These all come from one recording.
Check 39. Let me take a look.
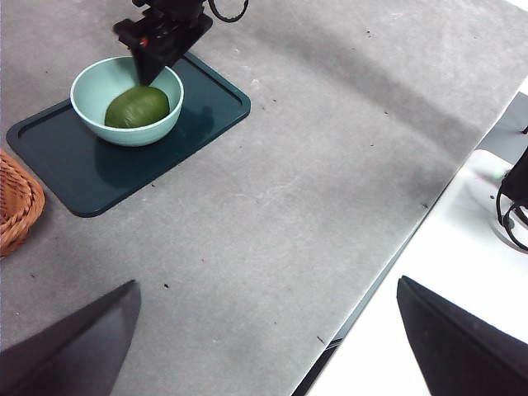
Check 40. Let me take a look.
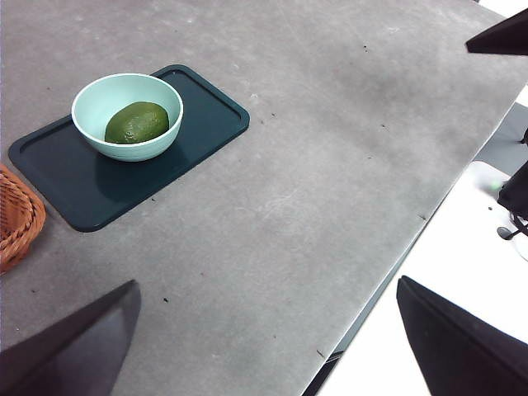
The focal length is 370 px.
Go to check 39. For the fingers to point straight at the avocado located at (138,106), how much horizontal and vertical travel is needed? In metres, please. left by 0.150 m, up by 0.020 m
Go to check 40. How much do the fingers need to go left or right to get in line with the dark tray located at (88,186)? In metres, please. left by 0.211 m
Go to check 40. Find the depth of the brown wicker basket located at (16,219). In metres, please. 0.368 m
